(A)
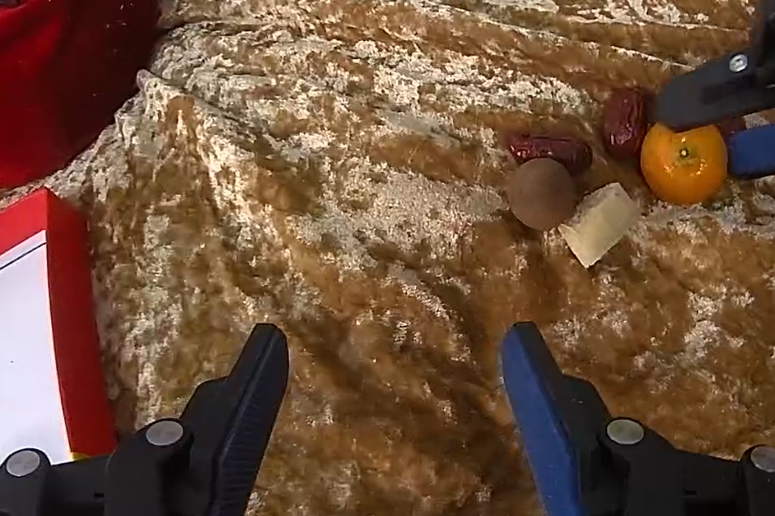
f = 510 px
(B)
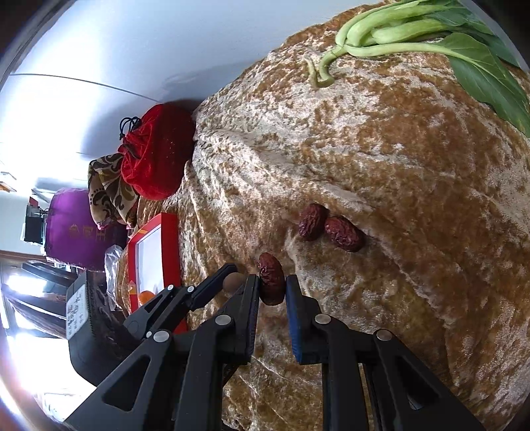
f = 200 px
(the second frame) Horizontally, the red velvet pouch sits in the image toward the left.
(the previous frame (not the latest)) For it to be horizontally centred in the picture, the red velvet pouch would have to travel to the right.
